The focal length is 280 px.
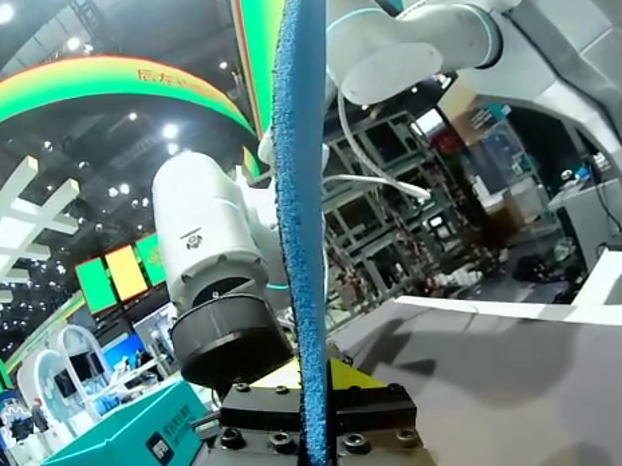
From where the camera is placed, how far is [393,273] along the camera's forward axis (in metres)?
2.467

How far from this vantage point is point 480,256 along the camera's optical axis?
2497mm

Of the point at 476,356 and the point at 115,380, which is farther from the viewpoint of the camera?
the point at 115,380

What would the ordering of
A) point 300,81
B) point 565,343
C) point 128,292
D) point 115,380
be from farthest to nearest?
point 128,292
point 115,380
point 565,343
point 300,81

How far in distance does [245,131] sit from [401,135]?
14.051 ft

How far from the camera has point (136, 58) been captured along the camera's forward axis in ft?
11.254

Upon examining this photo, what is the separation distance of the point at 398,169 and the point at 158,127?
4.663m

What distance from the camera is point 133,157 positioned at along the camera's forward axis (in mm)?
4943

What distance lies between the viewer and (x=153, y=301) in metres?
5.971

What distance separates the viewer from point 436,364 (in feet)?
1.150

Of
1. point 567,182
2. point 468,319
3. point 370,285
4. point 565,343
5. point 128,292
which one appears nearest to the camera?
point 565,343

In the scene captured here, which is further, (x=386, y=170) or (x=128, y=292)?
(x=128, y=292)

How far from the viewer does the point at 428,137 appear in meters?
2.519

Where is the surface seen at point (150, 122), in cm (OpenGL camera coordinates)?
(-306.0, 214.8, -450.3)

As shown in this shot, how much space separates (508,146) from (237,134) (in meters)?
5.497

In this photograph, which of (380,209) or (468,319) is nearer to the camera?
(468,319)

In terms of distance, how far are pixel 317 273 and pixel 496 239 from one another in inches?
120.66

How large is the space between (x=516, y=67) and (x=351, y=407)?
0.518 meters

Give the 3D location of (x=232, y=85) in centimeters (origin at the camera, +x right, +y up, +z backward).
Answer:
(-163.9, 305.4, -512.4)

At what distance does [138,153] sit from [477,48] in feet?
20.247

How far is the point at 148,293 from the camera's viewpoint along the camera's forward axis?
5.997m

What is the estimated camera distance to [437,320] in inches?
19.89

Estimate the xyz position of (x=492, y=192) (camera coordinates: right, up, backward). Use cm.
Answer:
(201.6, 50.1, -269.7)
